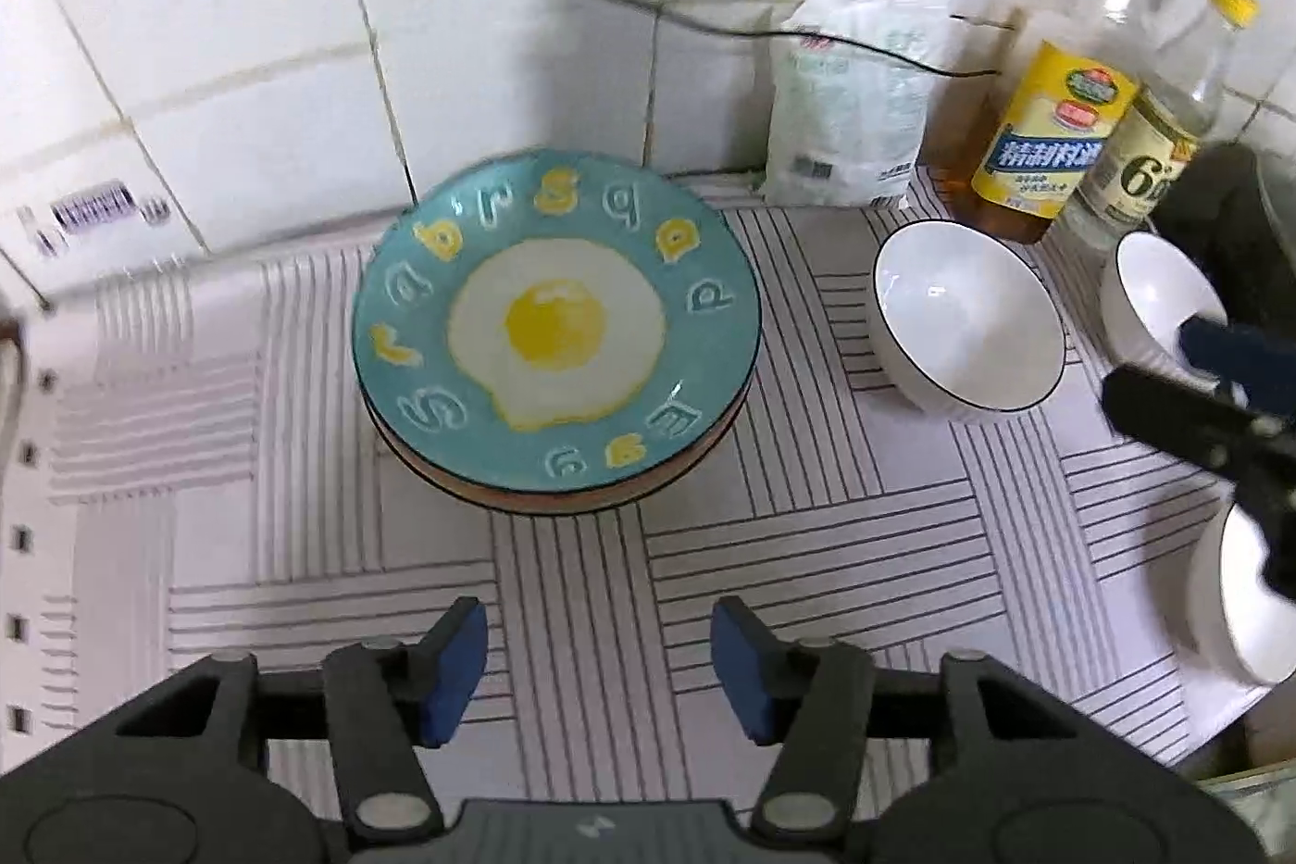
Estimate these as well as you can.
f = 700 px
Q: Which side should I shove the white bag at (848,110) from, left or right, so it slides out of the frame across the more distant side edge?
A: right
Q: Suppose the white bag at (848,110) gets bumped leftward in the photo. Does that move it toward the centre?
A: yes
